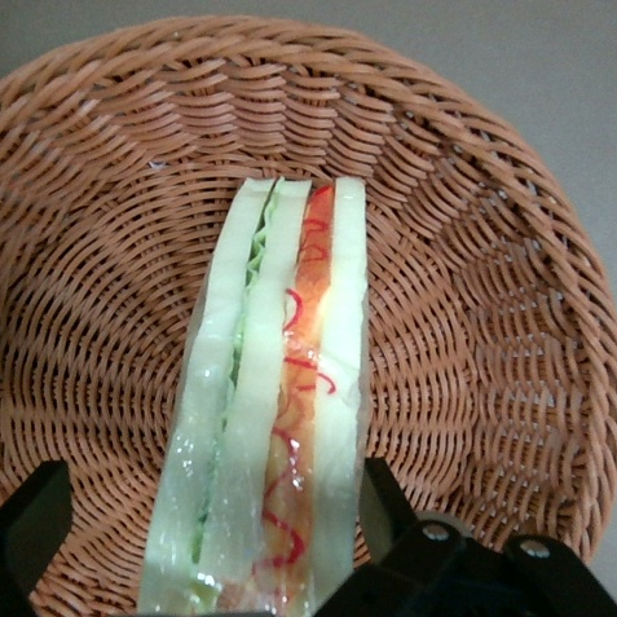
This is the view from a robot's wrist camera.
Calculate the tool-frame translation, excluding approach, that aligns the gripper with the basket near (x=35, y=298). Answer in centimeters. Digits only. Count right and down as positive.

-9.1, -5.2

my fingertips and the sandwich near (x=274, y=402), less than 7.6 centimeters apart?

yes

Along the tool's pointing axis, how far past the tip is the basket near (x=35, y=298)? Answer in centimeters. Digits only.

5.4

